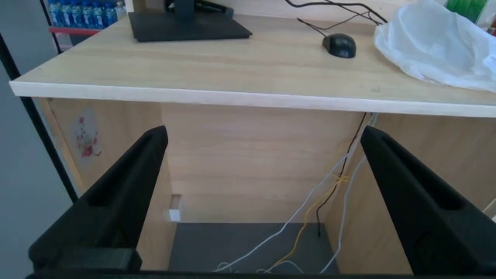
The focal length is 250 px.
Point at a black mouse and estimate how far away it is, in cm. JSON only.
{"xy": [338, 43], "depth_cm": 46.7}
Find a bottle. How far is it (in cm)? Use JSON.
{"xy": [88, 20], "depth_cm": 154.2}
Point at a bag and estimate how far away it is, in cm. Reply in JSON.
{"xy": [438, 46], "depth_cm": 38.0}
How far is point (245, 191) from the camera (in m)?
1.133
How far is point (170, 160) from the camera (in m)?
0.988
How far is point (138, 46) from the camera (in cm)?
42.5
